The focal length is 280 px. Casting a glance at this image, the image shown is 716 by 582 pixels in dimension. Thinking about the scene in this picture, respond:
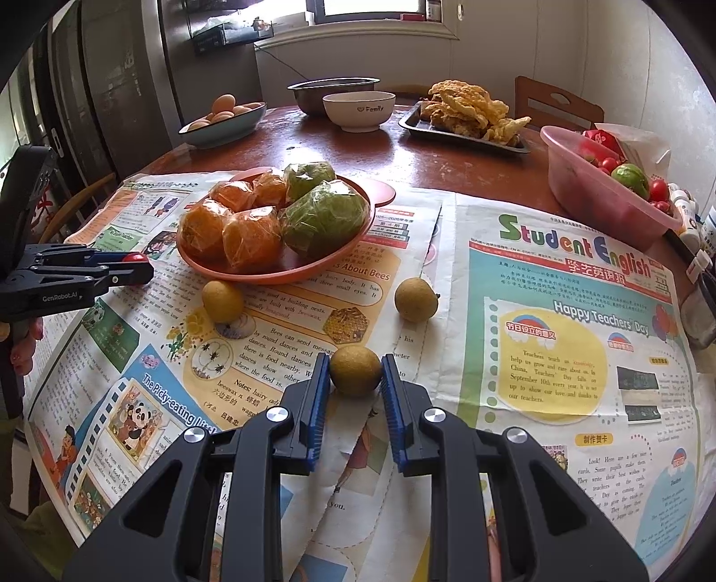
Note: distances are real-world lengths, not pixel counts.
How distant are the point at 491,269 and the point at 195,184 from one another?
34.1 cm

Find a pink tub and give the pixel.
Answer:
(595,196)

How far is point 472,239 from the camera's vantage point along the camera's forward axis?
0.189 metres

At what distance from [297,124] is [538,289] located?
1.613 feet

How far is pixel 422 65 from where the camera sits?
0.835 m

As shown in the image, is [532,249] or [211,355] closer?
[211,355]

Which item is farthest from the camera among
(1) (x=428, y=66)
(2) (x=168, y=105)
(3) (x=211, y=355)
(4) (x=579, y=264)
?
(1) (x=428, y=66)

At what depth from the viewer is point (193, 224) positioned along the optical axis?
0.526 feet

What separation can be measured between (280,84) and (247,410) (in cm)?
138.2

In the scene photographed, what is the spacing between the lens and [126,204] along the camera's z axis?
30.1 cm

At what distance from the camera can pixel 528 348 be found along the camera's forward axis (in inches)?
5.19

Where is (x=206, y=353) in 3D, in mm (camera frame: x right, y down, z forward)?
(-87, 33, 141)

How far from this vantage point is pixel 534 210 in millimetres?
201

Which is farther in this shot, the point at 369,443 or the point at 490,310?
the point at 490,310

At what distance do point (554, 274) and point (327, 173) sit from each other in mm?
182

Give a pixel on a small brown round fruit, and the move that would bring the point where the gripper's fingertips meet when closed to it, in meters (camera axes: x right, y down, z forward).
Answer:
(355, 370), offset (-0.001, -0.006, -0.019)

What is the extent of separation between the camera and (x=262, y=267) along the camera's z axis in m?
0.158

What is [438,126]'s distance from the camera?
383mm

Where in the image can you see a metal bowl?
(330, 92)

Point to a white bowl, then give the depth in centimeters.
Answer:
[358,109], 32.3 centimeters

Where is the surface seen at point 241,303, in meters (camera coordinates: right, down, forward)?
(-0.065, 0.005, 0.149)
